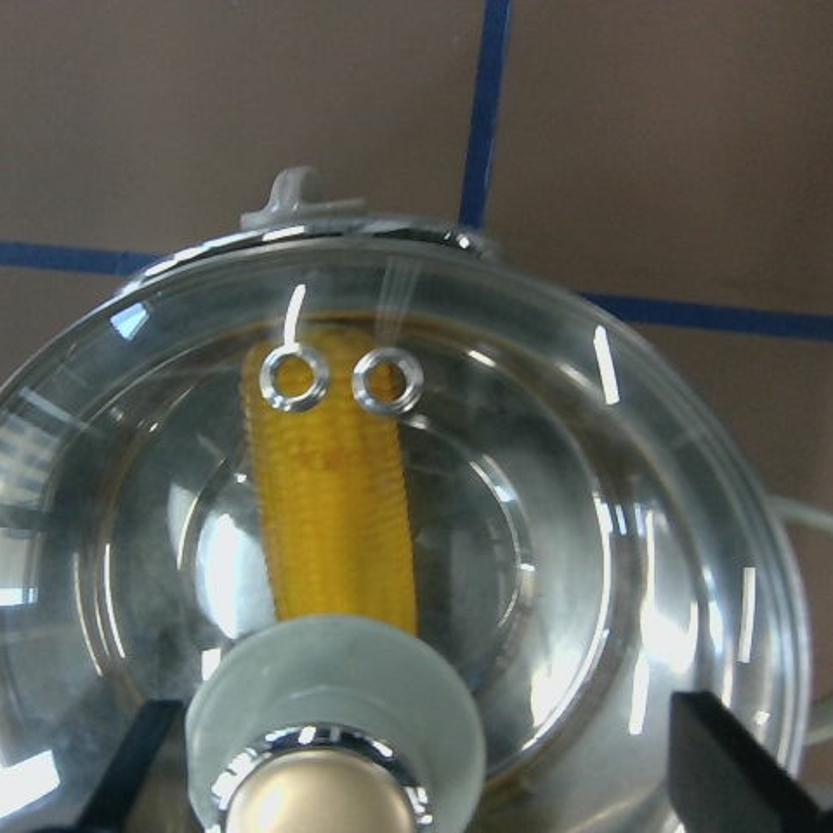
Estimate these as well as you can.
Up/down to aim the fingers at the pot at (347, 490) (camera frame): up
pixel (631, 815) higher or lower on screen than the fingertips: lower
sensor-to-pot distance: 24.2 cm
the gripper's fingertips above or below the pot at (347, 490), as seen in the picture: below
